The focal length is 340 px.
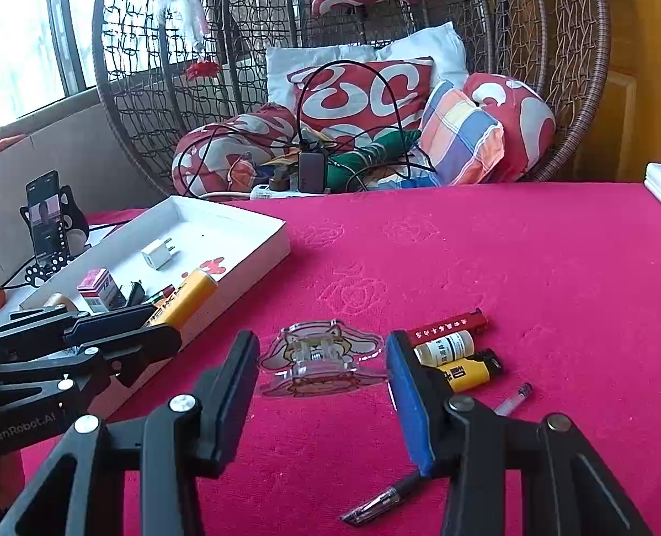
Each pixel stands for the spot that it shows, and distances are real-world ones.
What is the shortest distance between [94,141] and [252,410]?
77.8cm

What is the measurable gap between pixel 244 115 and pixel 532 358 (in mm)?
724

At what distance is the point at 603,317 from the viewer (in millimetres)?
218

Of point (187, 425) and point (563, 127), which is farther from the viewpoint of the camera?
point (563, 127)

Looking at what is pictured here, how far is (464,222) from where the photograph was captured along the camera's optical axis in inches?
14.45

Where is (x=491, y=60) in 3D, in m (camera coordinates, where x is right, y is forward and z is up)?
(0.402, 0.652, 0.501)

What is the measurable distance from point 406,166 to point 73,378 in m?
0.607

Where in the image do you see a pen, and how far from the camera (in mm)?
(380, 503), 156 mm

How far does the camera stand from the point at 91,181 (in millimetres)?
649

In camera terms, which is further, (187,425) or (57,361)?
(57,361)

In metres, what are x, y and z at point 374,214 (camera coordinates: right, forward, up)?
(0.055, 0.419, 0.067)

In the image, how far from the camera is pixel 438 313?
272 millimetres

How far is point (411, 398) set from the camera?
84 millimetres

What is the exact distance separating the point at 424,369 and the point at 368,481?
128mm

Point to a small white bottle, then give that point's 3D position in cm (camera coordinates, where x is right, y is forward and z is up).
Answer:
(447,350), at (8.0, 22.0, -5.7)

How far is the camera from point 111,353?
0.432 ft

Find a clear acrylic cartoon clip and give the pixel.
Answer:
(320, 365)

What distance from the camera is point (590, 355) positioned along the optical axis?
19.7cm

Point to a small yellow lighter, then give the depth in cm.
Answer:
(469, 373), 20.6 cm

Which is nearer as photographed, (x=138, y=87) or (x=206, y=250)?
(x=206, y=250)

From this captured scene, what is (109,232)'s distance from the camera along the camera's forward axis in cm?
52.3
